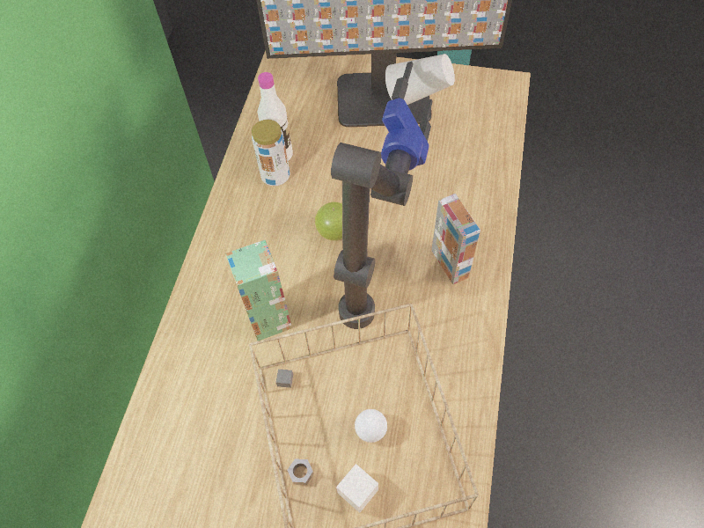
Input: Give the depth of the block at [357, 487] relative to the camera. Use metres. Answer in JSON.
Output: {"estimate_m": 1.08}
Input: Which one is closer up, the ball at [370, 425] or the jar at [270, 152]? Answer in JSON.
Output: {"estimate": "ball"}
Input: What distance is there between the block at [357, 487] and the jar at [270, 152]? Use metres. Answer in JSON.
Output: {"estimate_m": 0.68}
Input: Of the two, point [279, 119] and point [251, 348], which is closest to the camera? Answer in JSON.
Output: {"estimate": "point [251, 348]"}
